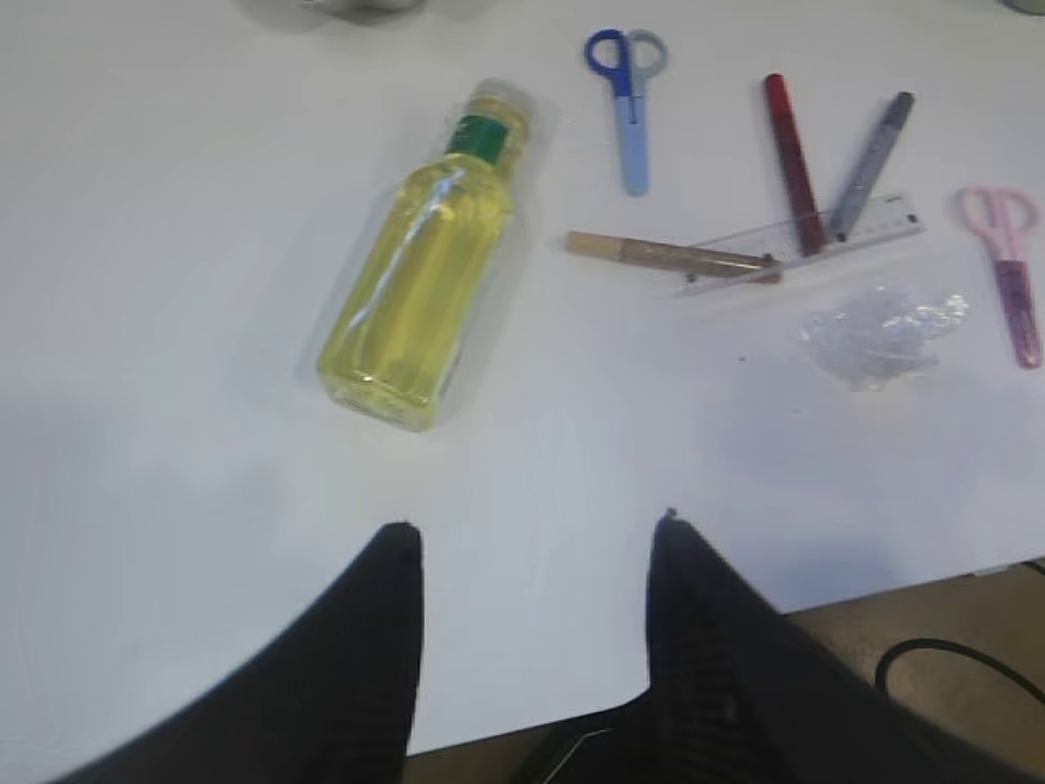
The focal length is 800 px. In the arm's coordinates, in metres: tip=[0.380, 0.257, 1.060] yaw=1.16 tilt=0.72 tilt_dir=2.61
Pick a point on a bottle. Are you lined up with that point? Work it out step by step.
Bottle: at (389, 355)
Spot straight below the gripper: (468, 630)
Offset right in the image ≈ -0.043 m
Offset up in the image ≈ 0.122 m
Image right, in the arm's axes = (cos(yaw), sin(yaw)) = (cos(1.16), sin(1.16)) = (0.399, 0.917)
Image up, in the arm's axes = (-sin(yaw), cos(yaw)) = (-0.917, 0.399)
Move = offset right × image right + offset up × image up = -0.043 × (0.399, 0.917) + 0.122 × (-0.917, 0.399) = (-0.129, 0.009) m
Goal = tip + move = (0.380, 0.257) + (-0.129, 0.009) = (0.251, 0.266) m
Distance to move = √((-0.129)² + 0.009²) = 0.129 m
Lined up (within 0.02 m)? 0.129 ≥ 0.02, so no
